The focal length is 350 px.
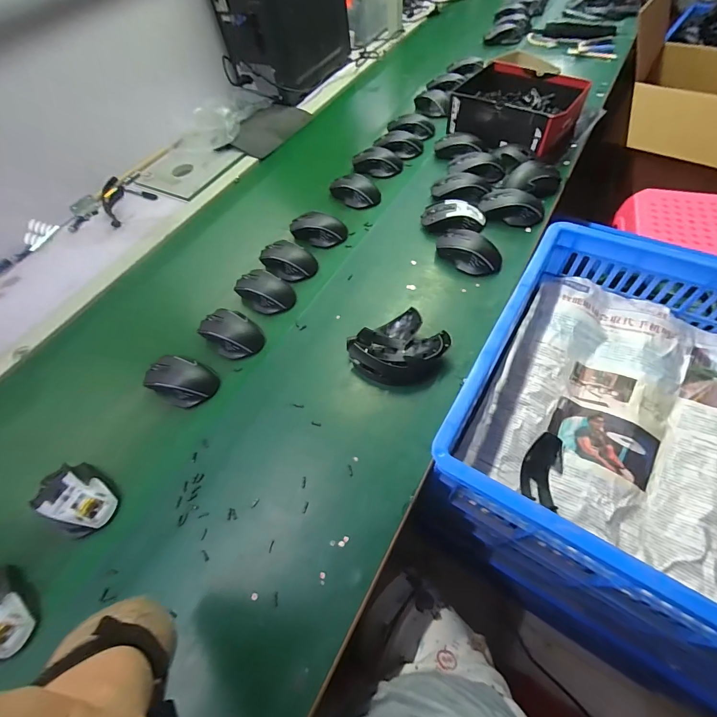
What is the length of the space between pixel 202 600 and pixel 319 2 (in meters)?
1.336

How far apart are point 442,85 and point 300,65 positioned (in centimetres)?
38.9

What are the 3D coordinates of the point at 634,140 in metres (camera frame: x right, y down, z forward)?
(0.927, -0.732, 1.192)

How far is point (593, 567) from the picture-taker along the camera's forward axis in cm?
41.3

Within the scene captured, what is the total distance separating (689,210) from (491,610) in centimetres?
121.9

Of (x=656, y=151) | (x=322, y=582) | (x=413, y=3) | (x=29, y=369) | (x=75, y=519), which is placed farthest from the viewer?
(x=413, y=3)

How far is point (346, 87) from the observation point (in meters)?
1.045

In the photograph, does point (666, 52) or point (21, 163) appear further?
point (666, 52)

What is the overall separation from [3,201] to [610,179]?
1.758m

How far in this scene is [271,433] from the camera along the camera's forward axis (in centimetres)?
50.3

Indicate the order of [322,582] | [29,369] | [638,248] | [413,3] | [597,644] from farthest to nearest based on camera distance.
[413,3] > [597,644] > [29,369] > [638,248] > [322,582]

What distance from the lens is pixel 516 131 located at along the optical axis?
743 mm

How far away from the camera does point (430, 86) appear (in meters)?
0.952

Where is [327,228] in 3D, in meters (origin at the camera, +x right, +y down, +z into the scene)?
(-0.061, -0.255, 0.694)

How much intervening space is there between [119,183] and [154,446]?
2.265ft

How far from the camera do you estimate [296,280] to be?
0.652m

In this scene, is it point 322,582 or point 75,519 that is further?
point 75,519

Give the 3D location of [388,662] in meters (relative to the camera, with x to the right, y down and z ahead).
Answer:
(0.041, 0.420, 0.490)

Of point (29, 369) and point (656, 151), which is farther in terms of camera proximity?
point (656, 151)

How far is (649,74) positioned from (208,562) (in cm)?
199.9

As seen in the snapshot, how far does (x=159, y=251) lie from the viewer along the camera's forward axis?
755 millimetres

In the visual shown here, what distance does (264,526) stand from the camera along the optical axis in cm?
43.7

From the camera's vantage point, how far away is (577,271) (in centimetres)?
61.6
